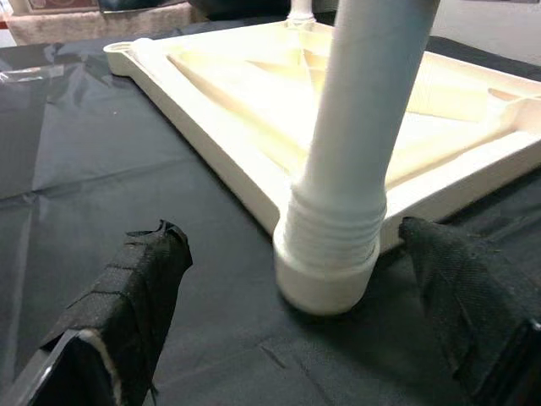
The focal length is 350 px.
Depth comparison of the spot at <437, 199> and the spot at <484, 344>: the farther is the spot at <437, 199>.
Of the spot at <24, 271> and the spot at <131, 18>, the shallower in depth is the spot at <24, 271>.
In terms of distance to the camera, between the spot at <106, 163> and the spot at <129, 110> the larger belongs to the spot at <129, 110>.
